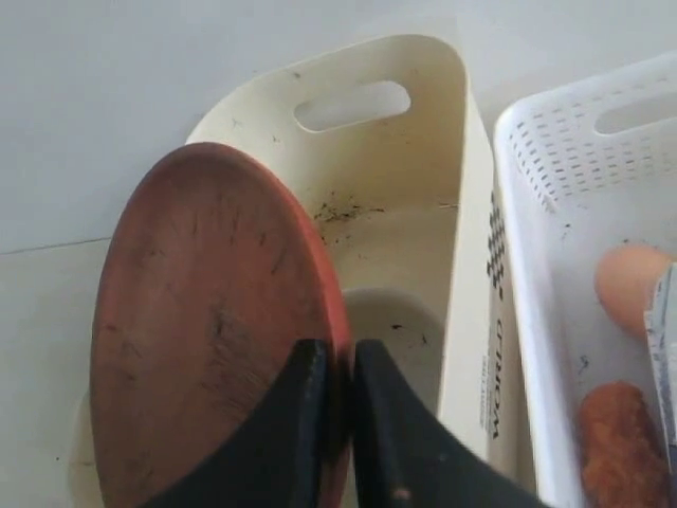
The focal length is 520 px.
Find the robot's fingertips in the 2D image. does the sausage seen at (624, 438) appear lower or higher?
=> The sausage seen at (624, 438) is lower in the 2D image.
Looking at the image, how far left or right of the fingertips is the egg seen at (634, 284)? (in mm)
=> I'd say 141mm right.
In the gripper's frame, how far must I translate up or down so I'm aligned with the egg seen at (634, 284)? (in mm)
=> The up/down move of the end effector in its own frame that lines it up with the egg seen at (634, 284) is 36mm down.
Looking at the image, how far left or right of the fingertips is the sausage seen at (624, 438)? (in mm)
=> I'd say 123mm right.
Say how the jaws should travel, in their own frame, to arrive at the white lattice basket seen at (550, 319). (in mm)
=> The gripper should go 109mm right, 61mm down and 133mm forward.
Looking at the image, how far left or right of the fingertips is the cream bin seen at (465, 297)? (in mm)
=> I'd say 49mm right.
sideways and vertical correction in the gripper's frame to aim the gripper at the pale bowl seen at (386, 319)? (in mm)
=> In the gripper frame, pointing the fingers straight at the pale bowl seen at (386, 319) calls for a shift of 34mm right and 103mm down.
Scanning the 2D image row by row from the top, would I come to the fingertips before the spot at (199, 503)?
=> Yes.
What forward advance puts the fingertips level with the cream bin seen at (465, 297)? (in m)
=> Close to 0.076m.
